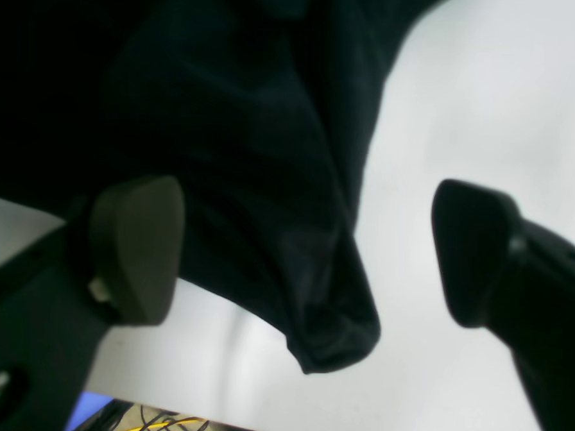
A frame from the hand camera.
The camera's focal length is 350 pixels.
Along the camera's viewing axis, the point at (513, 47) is 19.7 centimetres out.
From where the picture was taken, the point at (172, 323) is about 21.6 centimetres away.
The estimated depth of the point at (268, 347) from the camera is 21.0 centimetres.
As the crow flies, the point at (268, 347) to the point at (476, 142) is 17.2 centimetres.
